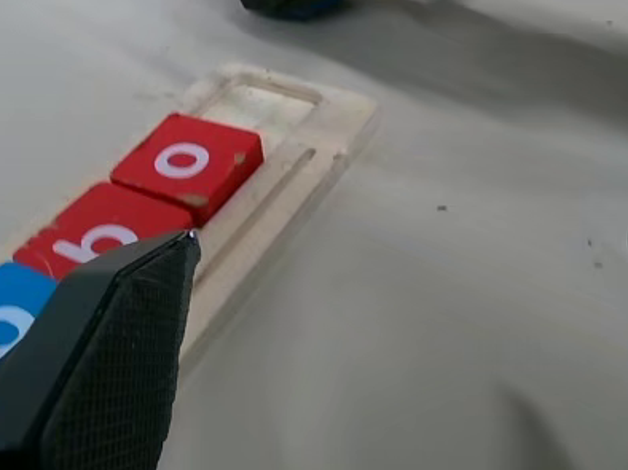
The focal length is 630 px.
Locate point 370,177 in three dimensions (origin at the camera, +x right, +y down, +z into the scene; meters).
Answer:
(0.016, -0.016, 0.178)

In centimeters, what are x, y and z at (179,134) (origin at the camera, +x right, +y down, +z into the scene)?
(-3.7, -2.8, 17.7)

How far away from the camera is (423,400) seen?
0.416 ft

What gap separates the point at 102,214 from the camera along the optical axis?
0.155 metres

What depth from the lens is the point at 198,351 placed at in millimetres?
136

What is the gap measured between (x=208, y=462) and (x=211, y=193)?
0.218 feet

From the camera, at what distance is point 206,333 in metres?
0.138

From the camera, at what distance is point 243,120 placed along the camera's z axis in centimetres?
19.6

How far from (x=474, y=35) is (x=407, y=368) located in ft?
0.499

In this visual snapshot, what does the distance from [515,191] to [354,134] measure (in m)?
0.050

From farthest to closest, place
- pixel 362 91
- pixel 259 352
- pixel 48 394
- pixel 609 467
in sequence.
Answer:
pixel 362 91, pixel 259 352, pixel 609 467, pixel 48 394

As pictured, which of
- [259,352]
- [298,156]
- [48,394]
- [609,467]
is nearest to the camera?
[48,394]

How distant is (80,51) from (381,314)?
0.518ft

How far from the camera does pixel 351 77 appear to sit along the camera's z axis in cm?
21.5

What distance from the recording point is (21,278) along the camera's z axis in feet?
0.464

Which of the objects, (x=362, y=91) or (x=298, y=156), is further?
(x=362, y=91)

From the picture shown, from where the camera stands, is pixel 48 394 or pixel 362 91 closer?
pixel 48 394

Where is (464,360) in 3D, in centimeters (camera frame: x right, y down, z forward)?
(3.2, 2.7, 13.3)

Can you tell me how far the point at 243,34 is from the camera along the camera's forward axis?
0.238 m

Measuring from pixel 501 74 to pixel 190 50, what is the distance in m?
0.112

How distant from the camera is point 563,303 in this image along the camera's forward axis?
143 mm

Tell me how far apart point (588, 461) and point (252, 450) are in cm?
6.4

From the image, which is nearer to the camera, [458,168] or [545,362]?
[545,362]
